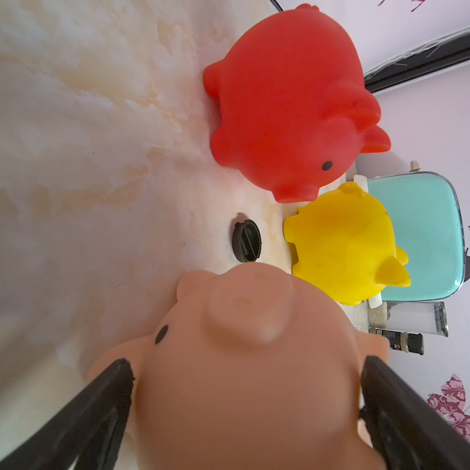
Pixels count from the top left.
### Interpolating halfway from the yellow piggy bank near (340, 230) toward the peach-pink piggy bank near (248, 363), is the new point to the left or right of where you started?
Left

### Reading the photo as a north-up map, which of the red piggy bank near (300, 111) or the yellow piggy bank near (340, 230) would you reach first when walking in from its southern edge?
The yellow piggy bank

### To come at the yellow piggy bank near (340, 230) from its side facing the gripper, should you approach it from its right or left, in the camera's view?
Left

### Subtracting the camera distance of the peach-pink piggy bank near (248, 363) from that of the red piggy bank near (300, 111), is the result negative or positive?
Positive

